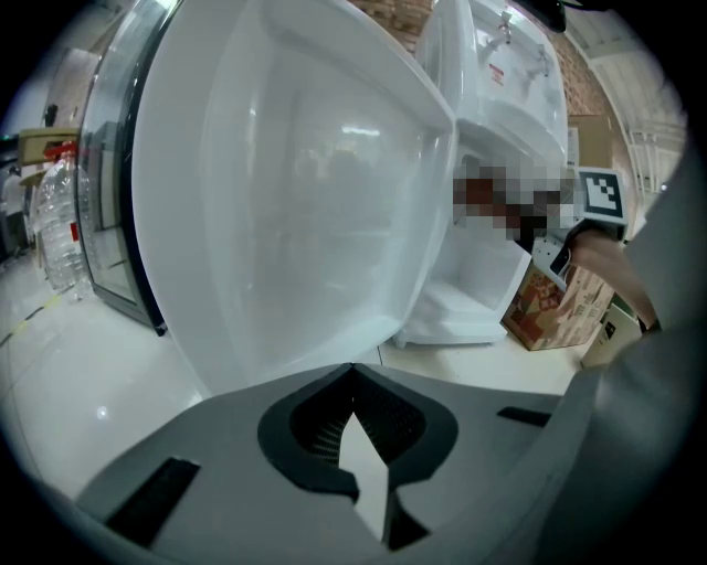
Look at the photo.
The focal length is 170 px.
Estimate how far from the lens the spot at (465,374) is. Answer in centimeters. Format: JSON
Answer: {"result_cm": 27.7}
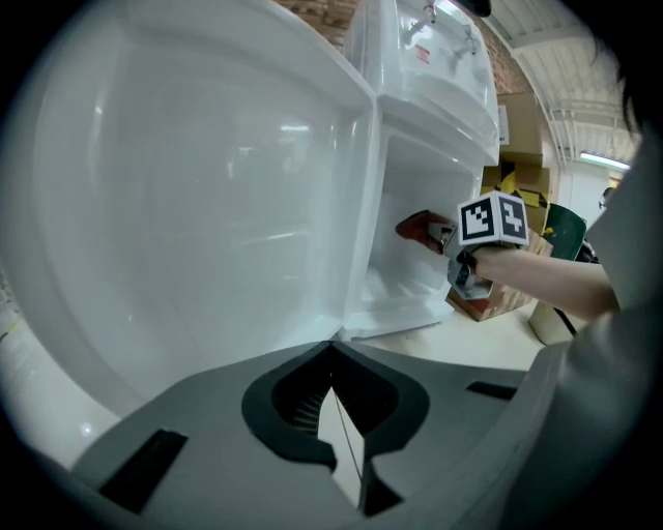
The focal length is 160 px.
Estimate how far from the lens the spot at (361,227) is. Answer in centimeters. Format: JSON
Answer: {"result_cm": 19.7}
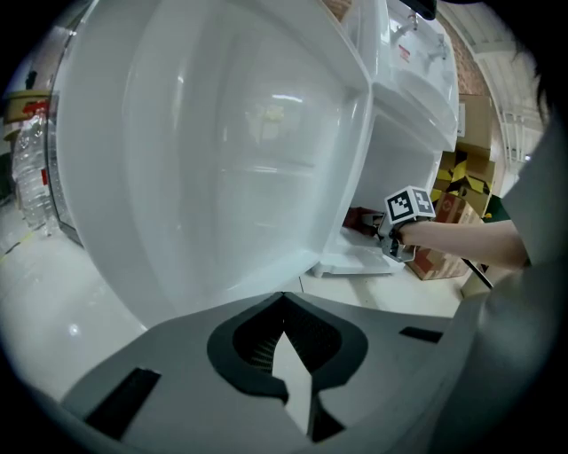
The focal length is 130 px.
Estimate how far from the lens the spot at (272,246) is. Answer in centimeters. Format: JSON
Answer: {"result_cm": 19.0}
